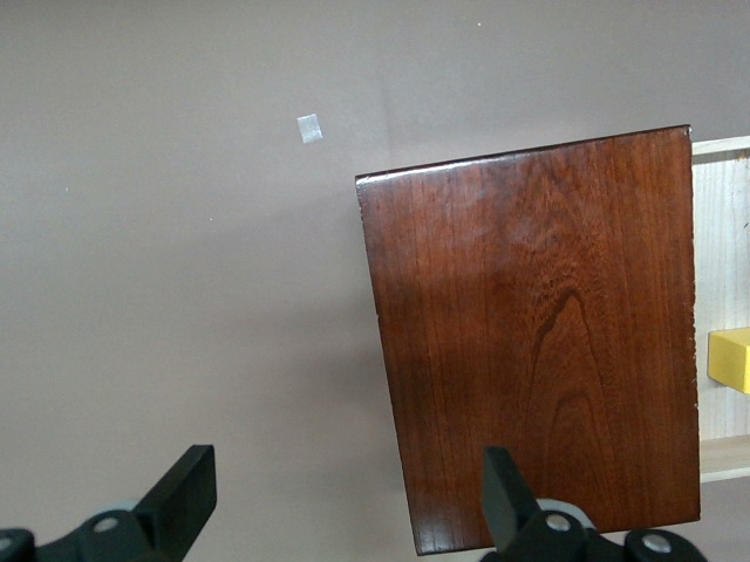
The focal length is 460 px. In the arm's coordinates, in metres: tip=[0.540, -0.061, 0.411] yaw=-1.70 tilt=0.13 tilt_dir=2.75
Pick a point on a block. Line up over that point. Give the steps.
Block: at (729, 360)
Spot straight below the gripper: (374, 307)
Error right in the image ~ 0.343 m
Error up in the image ~ -0.074 m
Image right, in the arm's axes = (cos(yaw), sin(yaw)) = (cos(-1.70), sin(-1.70)) = (-0.129, -0.992)
Image up, in the arm's axes = (-sin(yaw), cos(yaw)) = (0.992, -0.129)
Move = error right * image right + error up * image up = 0.343 * (-0.129, -0.992) + (-0.074) * (0.992, -0.129) = (-0.118, -0.331) m
Goal = tip + move = (0.540, -0.061) + (-0.118, -0.331) = (0.422, -0.392) m
Length of the move = sqrt((-0.118)**2 + (-0.331)**2) = 0.351 m
Lined up already (within 0.02 m)? 0.351 >= 0.02, so no
